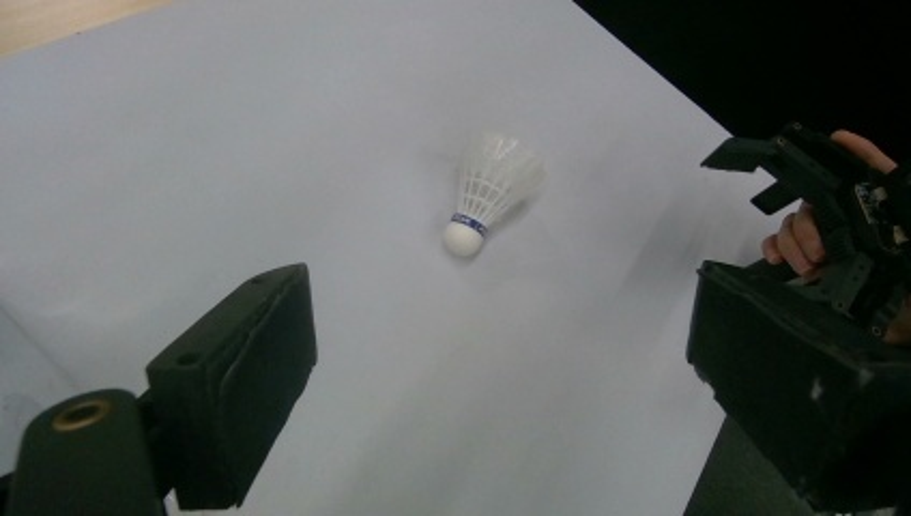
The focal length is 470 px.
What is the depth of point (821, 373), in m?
0.065
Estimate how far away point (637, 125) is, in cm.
43.6
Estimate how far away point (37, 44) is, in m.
0.314
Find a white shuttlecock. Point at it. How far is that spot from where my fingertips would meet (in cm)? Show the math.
Where the fingertips would meet: at (495, 288), depth ≈ 11.4 cm
White shuttlecock: at (501, 173), depth ≈ 30.5 cm
Forward = object depth - fingertip depth = 30.5 - 11.4 = 19.1 cm
Right of the fingertips ≈ 2.0 cm
Down from the fingertips ≈ -6.3 cm
Straight-line distance = sqrt(forward^2 + right^2 + down^2) = sqrt(19.1^2 + 2.0^2 + (-6.3)^2) = 20.2 cm
